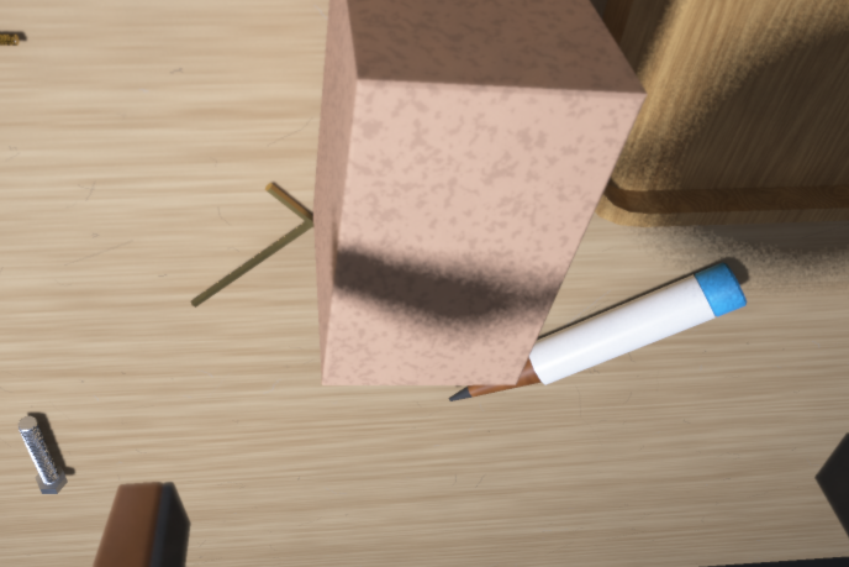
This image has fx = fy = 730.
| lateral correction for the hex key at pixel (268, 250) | Left. |
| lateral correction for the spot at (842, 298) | Right. |
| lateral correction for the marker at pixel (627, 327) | Right. |
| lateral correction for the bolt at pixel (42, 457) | Left. |
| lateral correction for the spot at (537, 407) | Right. |
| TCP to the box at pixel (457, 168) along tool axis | 6 centimetres. |
